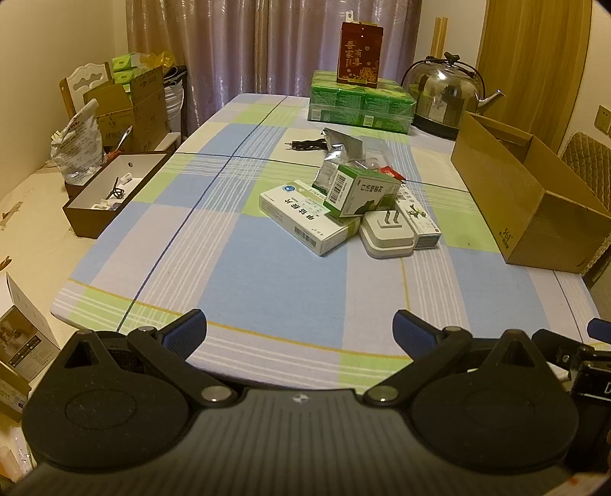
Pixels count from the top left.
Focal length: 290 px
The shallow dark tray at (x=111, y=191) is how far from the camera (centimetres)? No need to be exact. 83 centimetres.
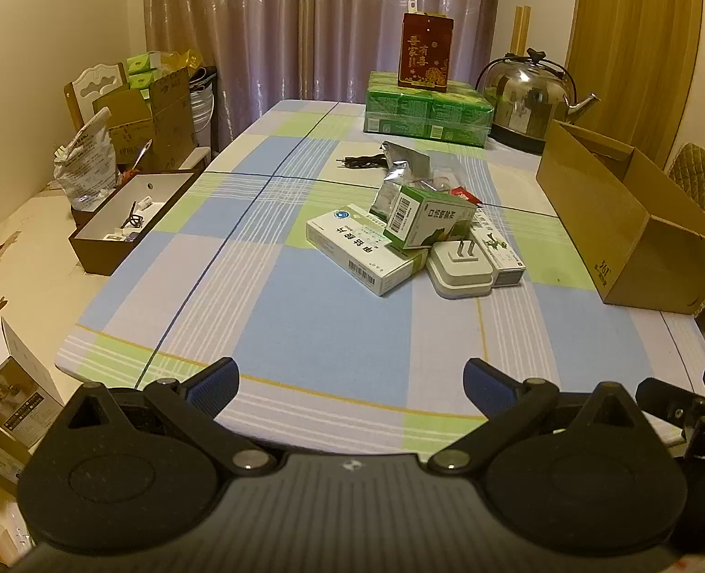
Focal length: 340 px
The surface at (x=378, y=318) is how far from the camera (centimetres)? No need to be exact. 32 centimetres.
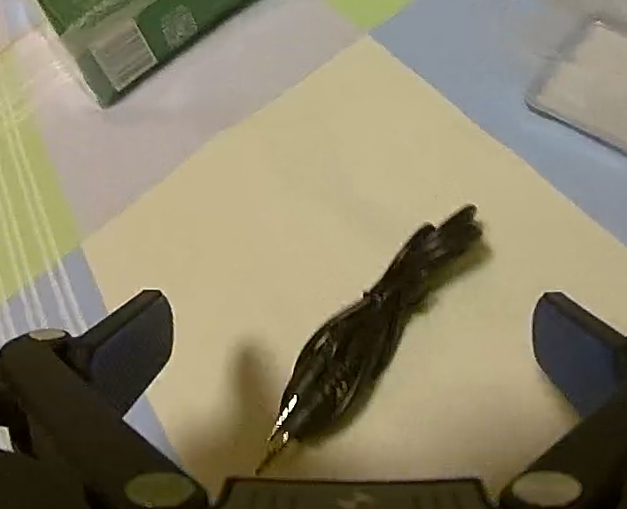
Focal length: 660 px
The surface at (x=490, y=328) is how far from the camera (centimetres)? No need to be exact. 19 centimetres.
